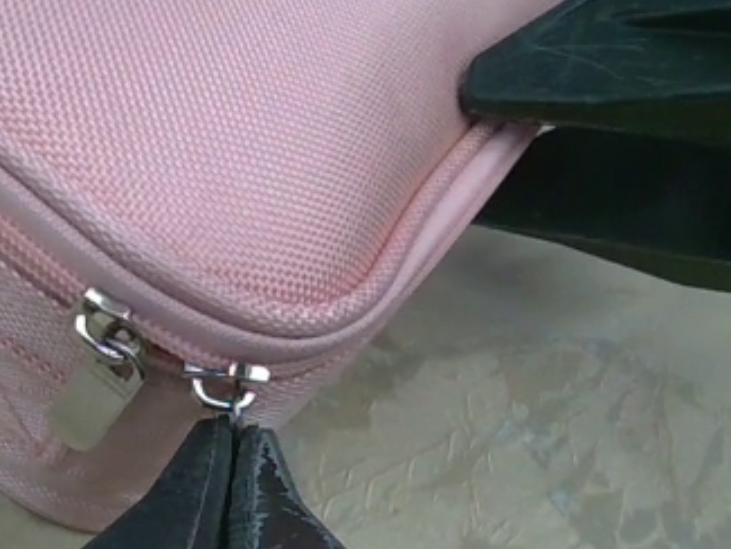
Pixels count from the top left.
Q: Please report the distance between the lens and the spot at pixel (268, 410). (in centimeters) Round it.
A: About 15 centimeters.
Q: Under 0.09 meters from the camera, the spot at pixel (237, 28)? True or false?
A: False.
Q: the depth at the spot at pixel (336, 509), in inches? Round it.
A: About 9 inches.
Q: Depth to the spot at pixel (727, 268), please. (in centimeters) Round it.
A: About 24 centimeters.
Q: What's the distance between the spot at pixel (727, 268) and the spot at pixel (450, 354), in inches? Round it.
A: About 3 inches.
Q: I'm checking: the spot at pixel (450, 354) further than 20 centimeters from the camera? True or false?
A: True.
